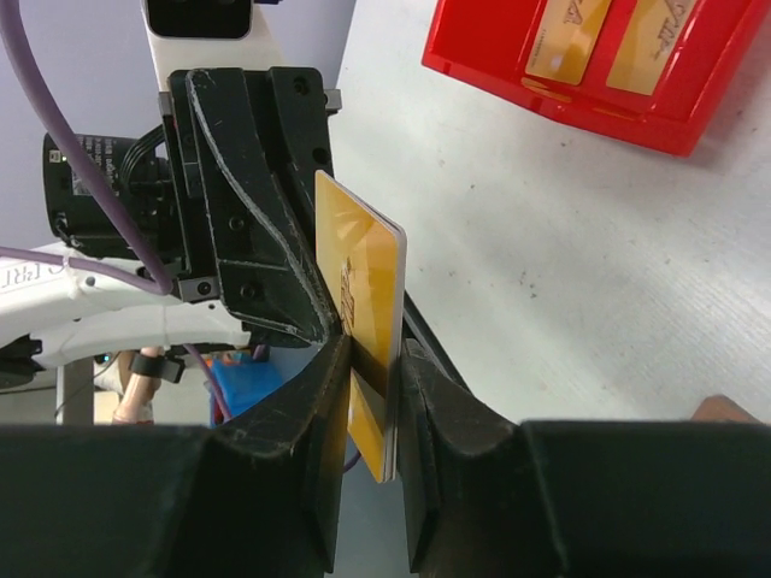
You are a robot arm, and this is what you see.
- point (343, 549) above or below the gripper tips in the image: below
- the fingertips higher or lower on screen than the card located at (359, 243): lower
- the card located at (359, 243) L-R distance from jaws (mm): left: 3
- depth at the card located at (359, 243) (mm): 124
